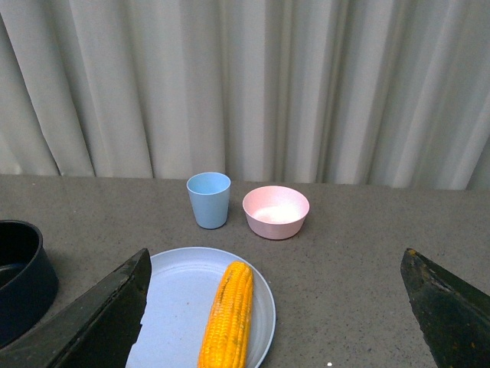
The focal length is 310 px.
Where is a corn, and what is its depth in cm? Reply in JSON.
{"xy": [225, 341], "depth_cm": 31.5}
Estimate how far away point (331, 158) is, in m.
0.71
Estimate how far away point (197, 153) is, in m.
0.68
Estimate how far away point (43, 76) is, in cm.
59.0
